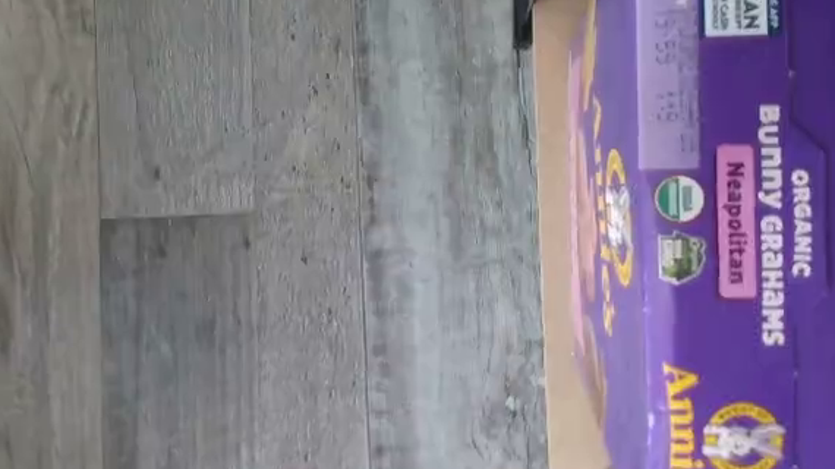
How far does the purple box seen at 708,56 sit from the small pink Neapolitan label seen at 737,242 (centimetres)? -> Approximately 3.9 centimetres.
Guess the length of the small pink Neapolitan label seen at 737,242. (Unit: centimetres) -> Approximately 3.1 centimetres.
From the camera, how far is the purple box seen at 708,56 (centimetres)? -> Approximately 18.6 centimetres.
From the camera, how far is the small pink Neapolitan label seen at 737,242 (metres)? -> Approximately 0.184 metres.
